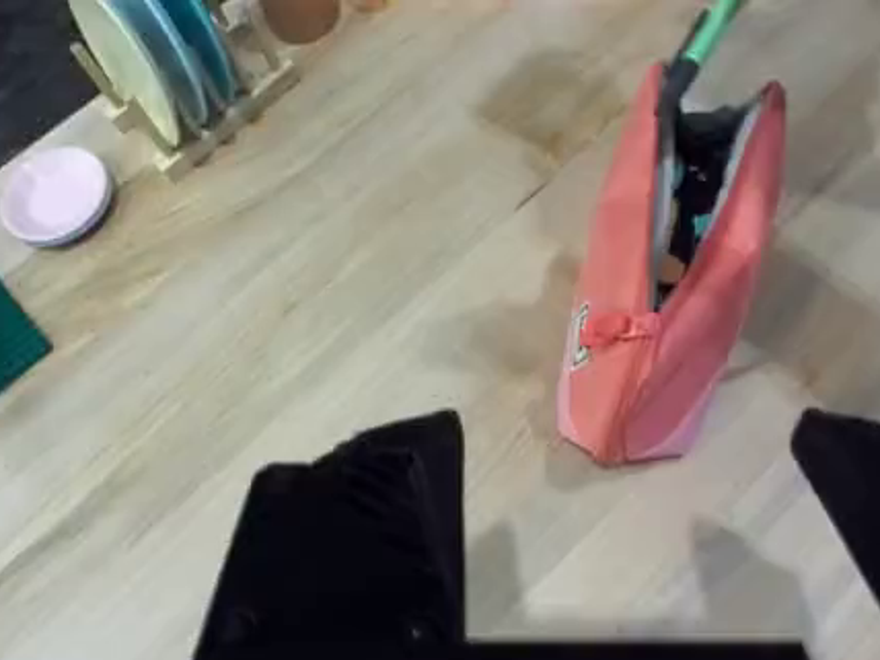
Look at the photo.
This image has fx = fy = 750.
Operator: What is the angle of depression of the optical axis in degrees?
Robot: 64
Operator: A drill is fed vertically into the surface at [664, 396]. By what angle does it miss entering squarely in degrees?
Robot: 70
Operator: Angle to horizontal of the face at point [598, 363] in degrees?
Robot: 69
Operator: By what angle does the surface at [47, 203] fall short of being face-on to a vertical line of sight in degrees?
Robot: 1
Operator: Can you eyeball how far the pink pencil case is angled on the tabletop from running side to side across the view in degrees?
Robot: 70
